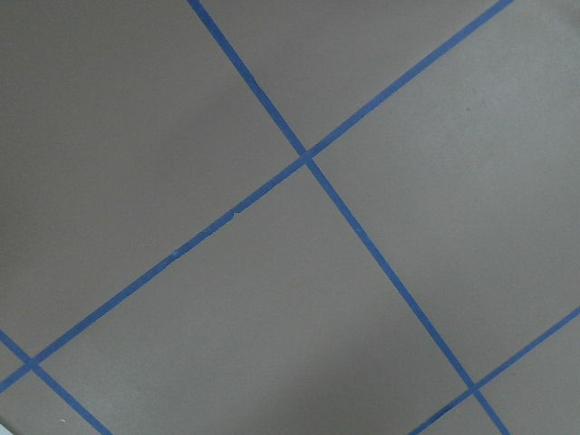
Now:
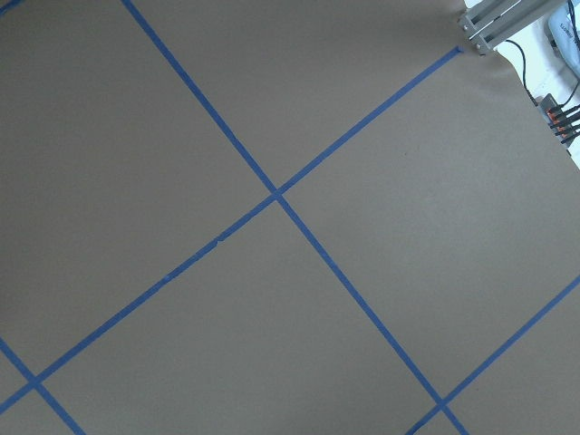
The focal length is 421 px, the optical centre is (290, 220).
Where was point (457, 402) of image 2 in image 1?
[490, 387]
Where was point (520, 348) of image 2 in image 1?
[566, 333]
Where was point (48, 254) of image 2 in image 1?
[33, 225]
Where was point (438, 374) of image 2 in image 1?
[473, 359]
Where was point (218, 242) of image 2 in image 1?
[235, 213]
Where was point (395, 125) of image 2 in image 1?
[459, 71]
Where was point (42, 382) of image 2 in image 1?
[39, 364]
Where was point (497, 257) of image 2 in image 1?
[557, 235]
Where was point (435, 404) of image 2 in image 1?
[466, 388]
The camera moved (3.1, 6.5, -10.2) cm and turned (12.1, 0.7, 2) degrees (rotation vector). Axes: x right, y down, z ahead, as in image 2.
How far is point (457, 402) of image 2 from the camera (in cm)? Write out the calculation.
Match in image 1: (490, 387)
Lens distortion: small
With the camera's turn undone = (490, 387) rotated by (-12.1, -0.7, -2) degrees = (514, 491)
Parallax in y = 491 − 402 = 89 px
Pixels from centre = 491 − 220 = 271 px
Depth = (focal length × move down − pixels from centre × move ahead) ÷ parallax = (421 × 6.5 − 271 × (-10.2)) ÷ 89 = (2736.5 − (-2764.2)) ÷ 89 = 5500.7 ÷ 89 = 61.8 cm
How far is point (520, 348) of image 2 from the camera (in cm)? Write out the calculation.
Match in image 1: (566, 333)
Lens distortion: small
With the camera's turn undone = (566, 333) rotated by (-12.1, -0.7, -2) degrees = (587, 423)
Parallax in y = 423 − 348 = 75 px
Pixels from centre = 423 − 220 = 203 px
Depth = (focal length × move down − pixels from centre × move ahead) ÷ parallax = (421 × 6.5 − 203 × (-10.2)) ÷ 75 = (2736.5 − (-2070.6)) ÷ 75 = 4807.1 ÷ 75 = 64.1 cm
